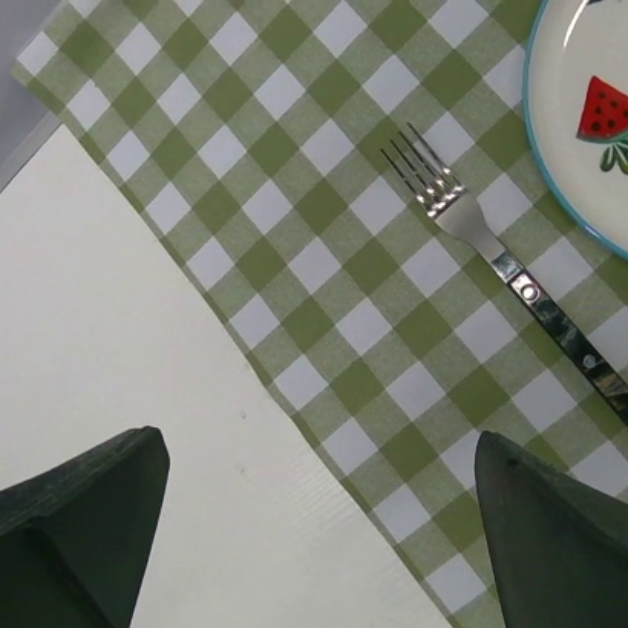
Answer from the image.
Query: Forward distance along the gripper's pointing direction, fingertips to the fork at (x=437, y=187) in cm?
Result: 21 cm
Query: The fork, left or right of the fingertips, and how much in cm?
Result: right by 6 cm
